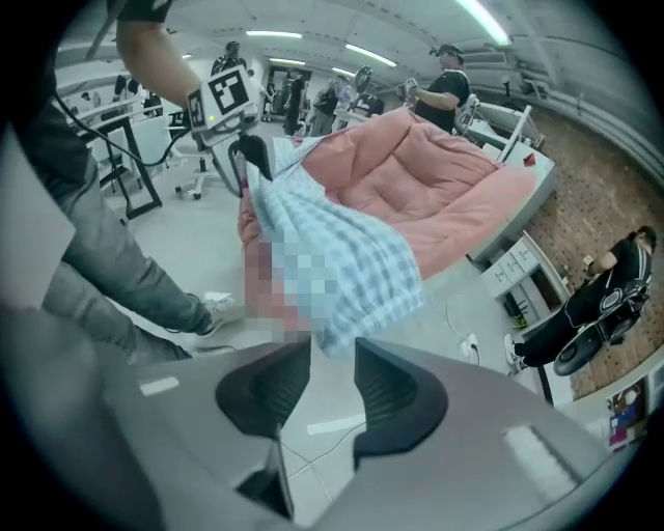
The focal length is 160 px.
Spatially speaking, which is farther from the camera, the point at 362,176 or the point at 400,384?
the point at 362,176

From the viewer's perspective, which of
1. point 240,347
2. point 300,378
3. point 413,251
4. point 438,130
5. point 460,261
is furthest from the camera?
point 460,261

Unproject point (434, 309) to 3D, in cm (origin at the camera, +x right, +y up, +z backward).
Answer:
(68.3, -35.1, -96.0)

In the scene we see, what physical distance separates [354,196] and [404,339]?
2.537ft

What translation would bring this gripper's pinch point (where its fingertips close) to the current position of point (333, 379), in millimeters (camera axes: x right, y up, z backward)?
(-6, -461, -467)

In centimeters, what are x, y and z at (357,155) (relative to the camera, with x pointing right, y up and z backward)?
(8.4, 42.0, -55.6)

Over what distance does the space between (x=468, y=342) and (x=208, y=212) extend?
2.114m

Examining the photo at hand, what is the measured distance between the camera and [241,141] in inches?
8.13

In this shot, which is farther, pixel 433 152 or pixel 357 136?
pixel 357 136

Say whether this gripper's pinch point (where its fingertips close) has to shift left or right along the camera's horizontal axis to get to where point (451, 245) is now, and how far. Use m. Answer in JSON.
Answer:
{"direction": "right", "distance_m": 0.200}

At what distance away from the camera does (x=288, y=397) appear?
0.083m

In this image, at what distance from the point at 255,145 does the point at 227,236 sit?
0.851 metres

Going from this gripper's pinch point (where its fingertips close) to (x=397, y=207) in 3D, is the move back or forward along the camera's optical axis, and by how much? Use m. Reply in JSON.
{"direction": "forward", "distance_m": 0.411}

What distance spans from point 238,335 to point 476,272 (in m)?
2.309

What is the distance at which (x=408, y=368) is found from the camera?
0.060m

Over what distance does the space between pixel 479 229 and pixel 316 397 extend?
0.760 meters

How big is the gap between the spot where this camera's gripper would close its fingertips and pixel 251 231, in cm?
39.1

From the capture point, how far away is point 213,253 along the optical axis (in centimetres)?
76.5

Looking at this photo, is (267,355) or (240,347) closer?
(267,355)

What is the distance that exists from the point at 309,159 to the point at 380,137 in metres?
0.311

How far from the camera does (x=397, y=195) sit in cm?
51.9

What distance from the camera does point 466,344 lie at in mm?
815

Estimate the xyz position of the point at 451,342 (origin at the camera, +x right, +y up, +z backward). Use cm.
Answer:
(75.7, -54.8, -81.5)

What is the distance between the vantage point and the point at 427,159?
449mm

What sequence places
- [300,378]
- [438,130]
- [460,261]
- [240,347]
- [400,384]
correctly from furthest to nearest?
[460,261] → [240,347] → [438,130] → [300,378] → [400,384]

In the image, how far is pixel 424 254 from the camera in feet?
0.705

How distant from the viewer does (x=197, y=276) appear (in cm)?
65.5
